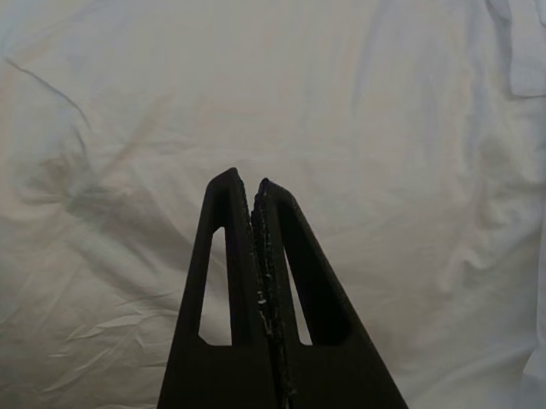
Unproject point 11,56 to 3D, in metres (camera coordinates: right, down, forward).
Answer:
(-0.212, -0.121, 0.381)

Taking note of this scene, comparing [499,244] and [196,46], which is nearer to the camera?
[499,244]

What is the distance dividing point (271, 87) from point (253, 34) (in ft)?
0.202

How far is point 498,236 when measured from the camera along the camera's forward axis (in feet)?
1.203

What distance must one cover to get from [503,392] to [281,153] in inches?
8.91

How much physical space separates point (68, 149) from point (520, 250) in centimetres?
33.3

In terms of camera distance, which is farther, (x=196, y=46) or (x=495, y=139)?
(x=196, y=46)

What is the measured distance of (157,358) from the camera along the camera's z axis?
384mm

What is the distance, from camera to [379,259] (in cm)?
35.3

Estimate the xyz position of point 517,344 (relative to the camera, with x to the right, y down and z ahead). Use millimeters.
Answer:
(169, 98, 362)

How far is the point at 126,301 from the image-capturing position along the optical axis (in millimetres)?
376

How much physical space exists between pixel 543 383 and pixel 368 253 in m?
0.134

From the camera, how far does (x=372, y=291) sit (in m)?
0.357

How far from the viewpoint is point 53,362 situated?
0.381 meters

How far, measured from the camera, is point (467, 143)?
1.200 ft

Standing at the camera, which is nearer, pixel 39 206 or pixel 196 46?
pixel 39 206

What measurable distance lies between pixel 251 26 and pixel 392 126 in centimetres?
14.7

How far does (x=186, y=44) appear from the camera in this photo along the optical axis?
0.400 m

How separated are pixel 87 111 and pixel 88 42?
0.239 ft

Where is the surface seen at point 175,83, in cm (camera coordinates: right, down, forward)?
(-7.6, -9.4, 37.7)

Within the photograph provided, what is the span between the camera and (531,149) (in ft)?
1.193
